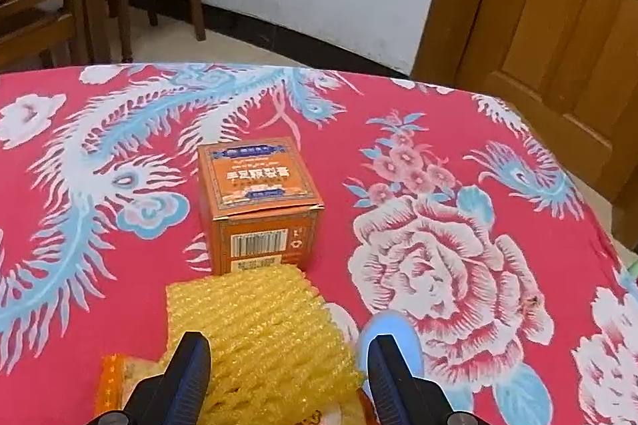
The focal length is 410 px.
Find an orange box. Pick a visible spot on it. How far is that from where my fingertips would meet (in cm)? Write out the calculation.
Where the fingertips would meet: pixel (292, 345), depth: about 13.1 cm
Orange box: pixel (259, 204), depth: about 15.6 cm
Forward = object depth - fingertip depth = 15.6 - 13.1 = 2.5 cm
Right of the fingertips: about -1.2 cm
Down from the fingertips: about -4.8 cm
Distance = sqrt(forward^2 + right^2 + down^2) = sqrt(2.5^2 + (-1.2)^2 + (-4.8)^2) = 5.5 cm
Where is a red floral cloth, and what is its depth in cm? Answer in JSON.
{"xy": [19, 242], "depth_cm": 18.2}
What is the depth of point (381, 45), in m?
1.301
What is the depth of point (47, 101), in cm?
27.0
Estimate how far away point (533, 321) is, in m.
0.186
